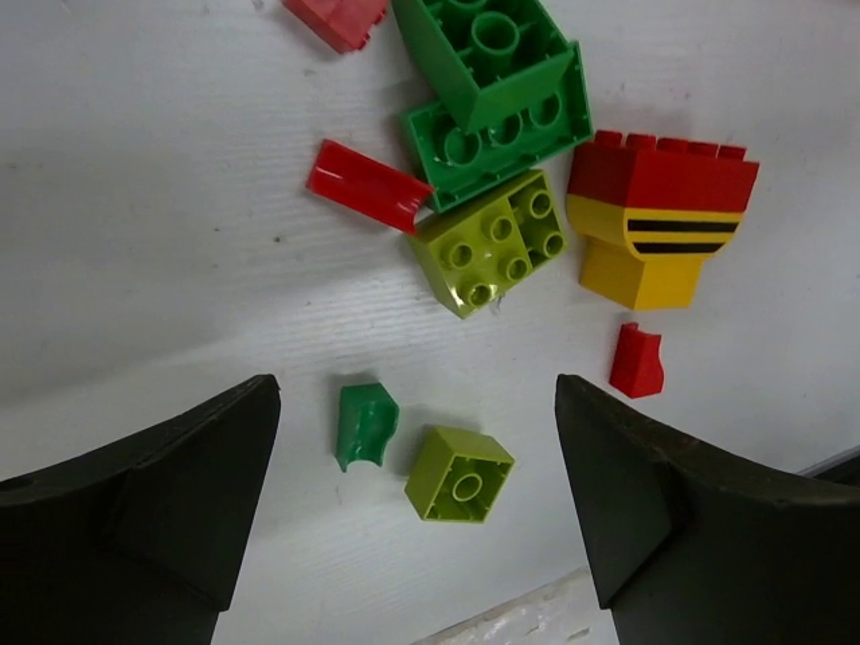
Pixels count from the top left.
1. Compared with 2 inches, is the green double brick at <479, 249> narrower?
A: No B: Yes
B: Yes
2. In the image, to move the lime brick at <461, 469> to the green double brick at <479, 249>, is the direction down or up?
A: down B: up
B: up
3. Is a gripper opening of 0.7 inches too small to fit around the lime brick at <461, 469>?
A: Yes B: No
A: Yes
